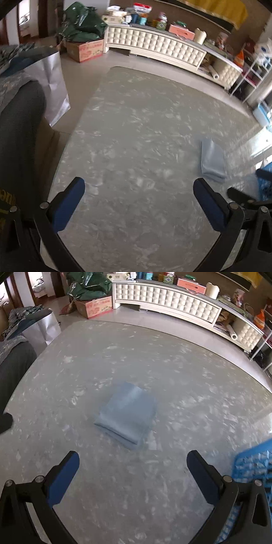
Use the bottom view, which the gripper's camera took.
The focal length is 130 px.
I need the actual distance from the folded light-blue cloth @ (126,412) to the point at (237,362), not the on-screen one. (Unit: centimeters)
Around 136.3 centimeters
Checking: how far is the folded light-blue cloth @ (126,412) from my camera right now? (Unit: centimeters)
Around 16.6 centimeters
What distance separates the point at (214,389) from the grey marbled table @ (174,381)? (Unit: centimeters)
Around 8.2 centimeters
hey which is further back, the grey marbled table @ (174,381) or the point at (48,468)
The grey marbled table @ (174,381)
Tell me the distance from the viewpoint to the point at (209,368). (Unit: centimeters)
Around 22.4 centimeters
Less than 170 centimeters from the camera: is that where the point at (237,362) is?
Yes
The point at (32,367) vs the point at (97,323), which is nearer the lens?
The point at (32,367)
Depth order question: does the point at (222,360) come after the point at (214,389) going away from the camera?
Yes
